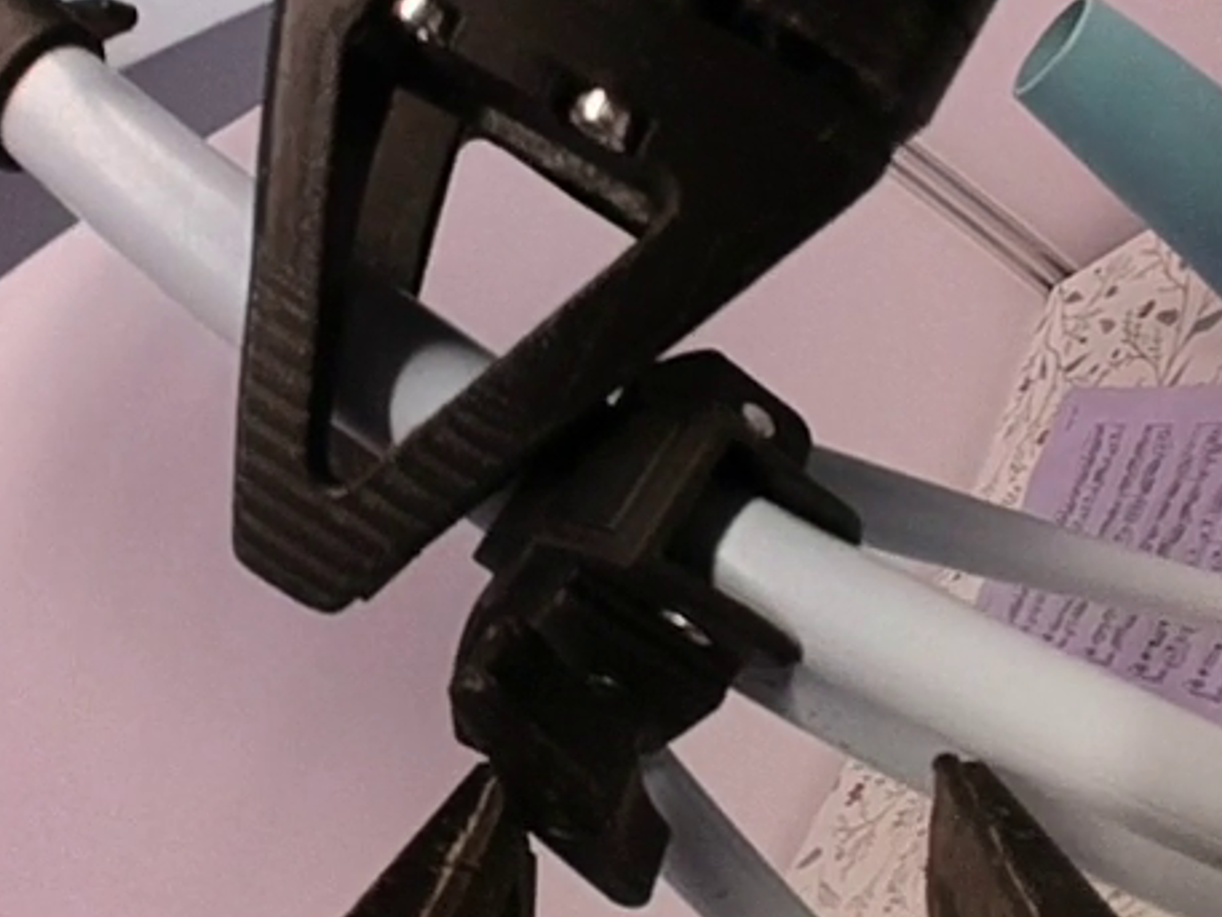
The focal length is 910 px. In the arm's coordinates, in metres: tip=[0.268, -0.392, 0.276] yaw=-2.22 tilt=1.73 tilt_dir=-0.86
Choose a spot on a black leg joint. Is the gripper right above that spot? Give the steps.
Black leg joint: at (632, 707)
Spot straight below the gripper: (730, 804)
Error right in the picture ≈ 0.007 m (as if seen from straight overhead; perspective puts the point's pixel left of the landing spot)
Error up in the picture ≈ -0.004 m
Picture right, in the arm's axes = (cos(yaw), sin(yaw)) = (cos(-2.22), sin(-2.22)) = (-0.605, -0.797)
Picture up, in the arm's axes = (-sin(yaw), cos(yaw)) = (0.797, -0.605)
Move = error right × picture right + error up × picture up = 0.007 × (-0.605, -0.797) + (-0.004) × (0.797, -0.605) = (-0.007, -0.003) m
Goal = tip + move = (0.268, -0.392) + (-0.007, -0.003) = (0.261, -0.395) m
Distance to move = √((-0.007)² + (-0.003)²) = 0.008 m
Lined up (within 0.02 m)? 0.008 < 0.02, so yes
